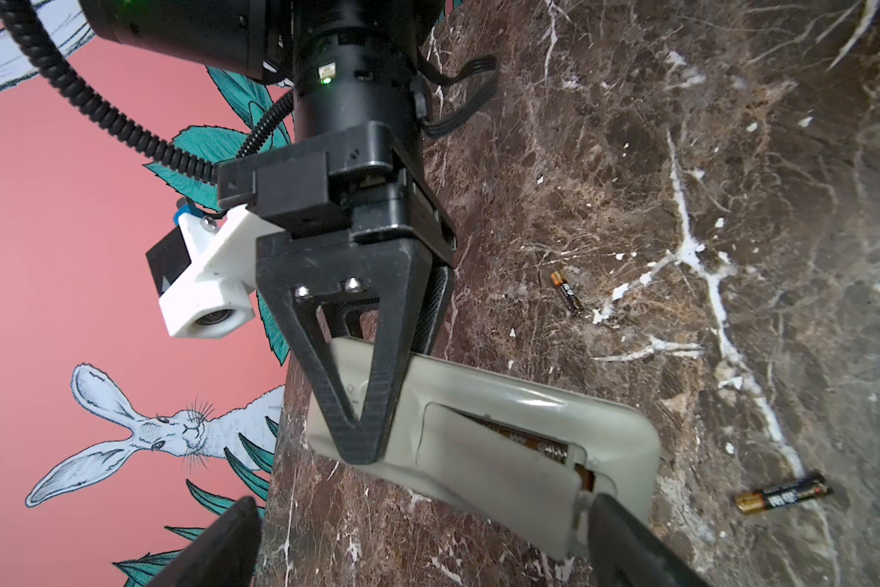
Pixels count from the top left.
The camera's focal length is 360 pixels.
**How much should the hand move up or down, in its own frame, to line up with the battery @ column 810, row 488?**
down: 8.2 cm

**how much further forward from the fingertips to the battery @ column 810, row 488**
7.0 cm

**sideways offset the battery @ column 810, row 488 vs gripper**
right: 21.5 cm

